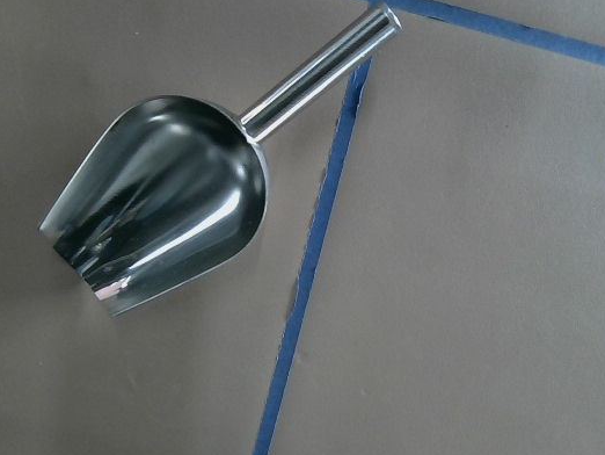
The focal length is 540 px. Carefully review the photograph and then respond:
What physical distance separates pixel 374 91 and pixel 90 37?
0.171m

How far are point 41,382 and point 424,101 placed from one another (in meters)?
0.305

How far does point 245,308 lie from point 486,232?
160 mm

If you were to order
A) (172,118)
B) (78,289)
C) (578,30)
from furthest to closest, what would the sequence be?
(78,289) > (578,30) > (172,118)

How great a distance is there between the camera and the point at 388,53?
1.046ft

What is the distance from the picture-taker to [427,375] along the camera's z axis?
0.351 meters

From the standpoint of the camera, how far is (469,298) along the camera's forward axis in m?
0.342

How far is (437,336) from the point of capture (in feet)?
1.136

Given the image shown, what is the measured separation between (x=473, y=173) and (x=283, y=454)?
0.223 meters

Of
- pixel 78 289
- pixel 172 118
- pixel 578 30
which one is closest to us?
pixel 172 118

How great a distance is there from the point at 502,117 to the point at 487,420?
199mm

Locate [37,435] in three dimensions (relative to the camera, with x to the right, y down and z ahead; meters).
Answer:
(-0.177, 0.140, 0.360)

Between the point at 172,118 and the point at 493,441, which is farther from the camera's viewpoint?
the point at 493,441

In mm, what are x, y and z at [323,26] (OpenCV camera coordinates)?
(13, -118, 317)

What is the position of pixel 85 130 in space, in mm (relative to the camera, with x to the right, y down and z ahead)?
(-132, -59, 329)

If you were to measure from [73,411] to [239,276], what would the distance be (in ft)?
0.475

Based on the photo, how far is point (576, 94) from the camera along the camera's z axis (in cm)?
32.1

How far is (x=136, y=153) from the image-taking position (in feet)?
0.993

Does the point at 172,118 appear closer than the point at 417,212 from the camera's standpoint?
Yes

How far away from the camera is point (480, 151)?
0.327m

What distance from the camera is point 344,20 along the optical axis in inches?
12.43

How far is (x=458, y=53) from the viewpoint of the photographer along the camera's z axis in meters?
0.318
